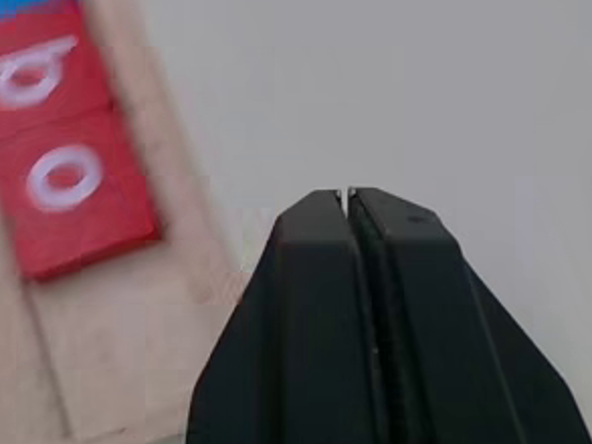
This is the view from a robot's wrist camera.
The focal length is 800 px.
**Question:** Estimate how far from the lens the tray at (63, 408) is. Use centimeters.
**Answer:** approx. 17.2 cm

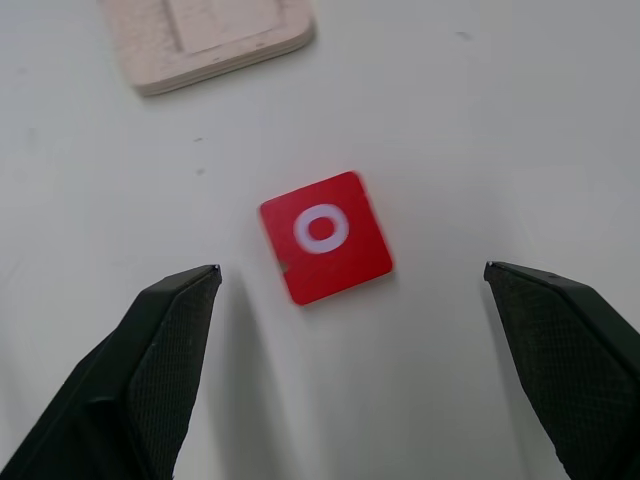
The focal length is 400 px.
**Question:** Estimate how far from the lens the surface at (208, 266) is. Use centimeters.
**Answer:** approx. 10.3 cm

